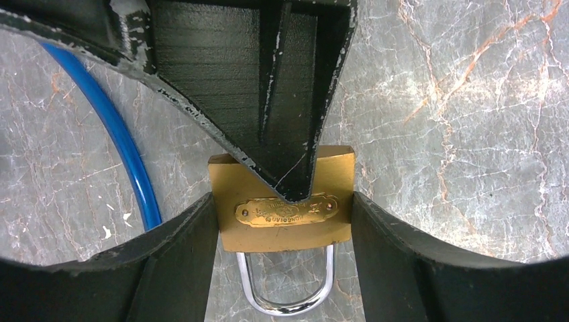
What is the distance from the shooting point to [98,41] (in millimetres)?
65

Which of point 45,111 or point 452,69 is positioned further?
point 45,111

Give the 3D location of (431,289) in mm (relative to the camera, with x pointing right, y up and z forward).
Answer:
(31, -27, 62)

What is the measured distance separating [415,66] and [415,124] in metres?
0.04

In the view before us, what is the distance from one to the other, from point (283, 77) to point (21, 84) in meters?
0.29

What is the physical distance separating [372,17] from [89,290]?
202mm

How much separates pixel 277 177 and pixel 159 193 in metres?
0.15

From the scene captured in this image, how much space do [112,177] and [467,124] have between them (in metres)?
0.27

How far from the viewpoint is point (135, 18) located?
0.07m

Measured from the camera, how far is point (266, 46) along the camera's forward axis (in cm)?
9.0

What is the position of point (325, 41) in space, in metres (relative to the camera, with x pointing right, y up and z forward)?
(0.012, 0.040, 0.096)

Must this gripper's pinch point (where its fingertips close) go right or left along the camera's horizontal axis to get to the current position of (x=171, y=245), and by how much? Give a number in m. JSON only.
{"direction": "left", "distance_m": 0.032}

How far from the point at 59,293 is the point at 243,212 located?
9.0 cm

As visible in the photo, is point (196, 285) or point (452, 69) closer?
point (196, 285)

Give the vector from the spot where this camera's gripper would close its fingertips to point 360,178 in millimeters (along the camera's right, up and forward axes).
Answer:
(50, 8, 46)

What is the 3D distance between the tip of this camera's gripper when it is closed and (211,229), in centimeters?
4.2

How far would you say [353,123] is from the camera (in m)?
0.19

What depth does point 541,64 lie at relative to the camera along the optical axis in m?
0.17

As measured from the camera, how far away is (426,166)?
18.5 centimetres

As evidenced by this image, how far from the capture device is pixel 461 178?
0.594 feet

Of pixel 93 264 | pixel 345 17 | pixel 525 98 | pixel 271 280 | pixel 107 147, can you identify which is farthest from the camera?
pixel 107 147

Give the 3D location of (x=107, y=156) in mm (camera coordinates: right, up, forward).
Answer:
(-152, 4, 240)

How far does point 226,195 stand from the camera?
0.13m

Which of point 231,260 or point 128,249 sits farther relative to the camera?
point 231,260

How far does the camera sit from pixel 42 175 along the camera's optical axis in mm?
257

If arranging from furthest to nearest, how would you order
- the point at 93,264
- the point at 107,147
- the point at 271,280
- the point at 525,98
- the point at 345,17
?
the point at 107,147
the point at 271,280
the point at 525,98
the point at 345,17
the point at 93,264

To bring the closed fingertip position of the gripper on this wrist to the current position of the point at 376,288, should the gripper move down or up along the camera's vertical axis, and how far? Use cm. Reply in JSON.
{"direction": "down", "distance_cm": 2.5}
